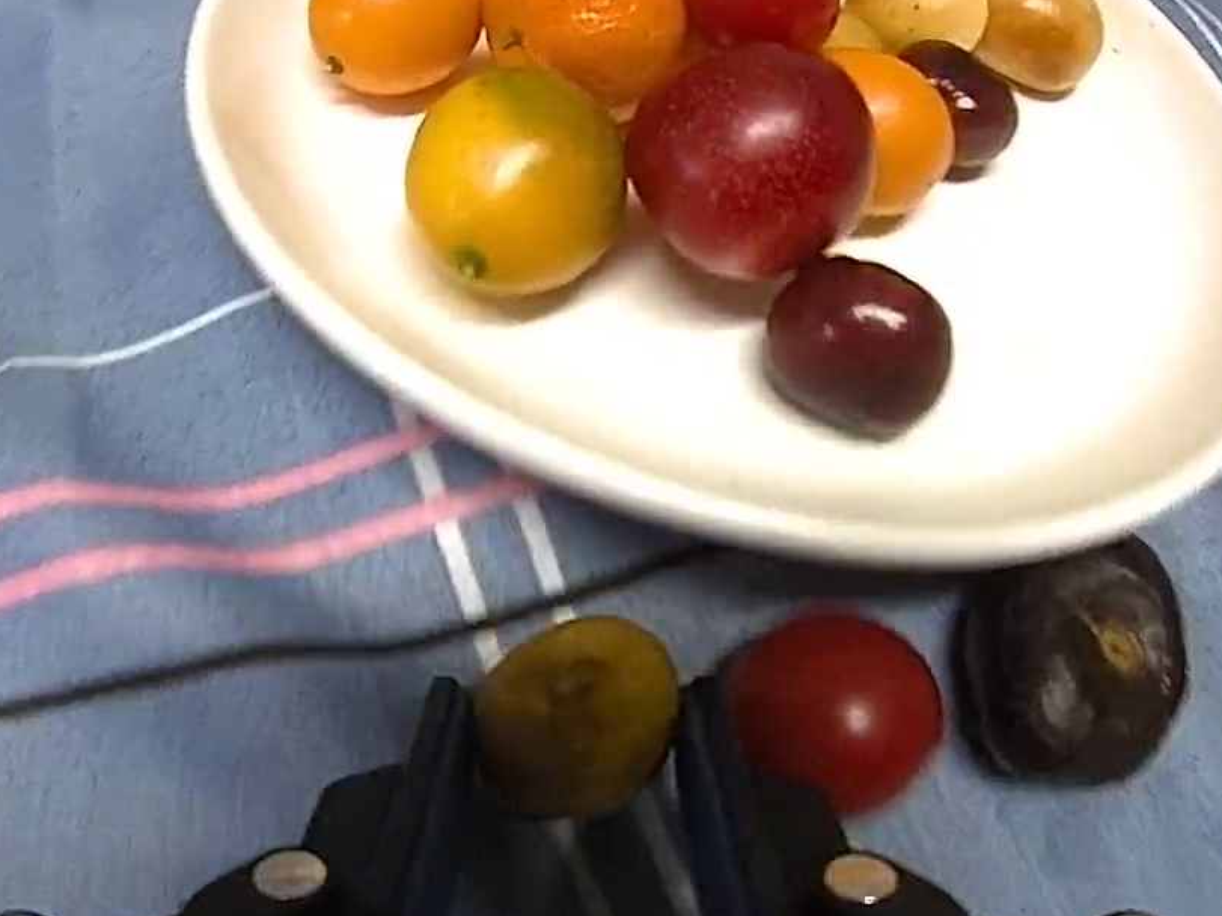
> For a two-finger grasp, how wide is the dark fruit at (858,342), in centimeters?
Approximately 3.2 cm.
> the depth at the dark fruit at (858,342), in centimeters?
The dark fruit at (858,342) sits about 14.1 cm away.
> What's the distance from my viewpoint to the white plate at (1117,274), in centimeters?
Approximately 18.7 cm.
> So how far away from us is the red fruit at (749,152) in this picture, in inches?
Close to 5.3 in.
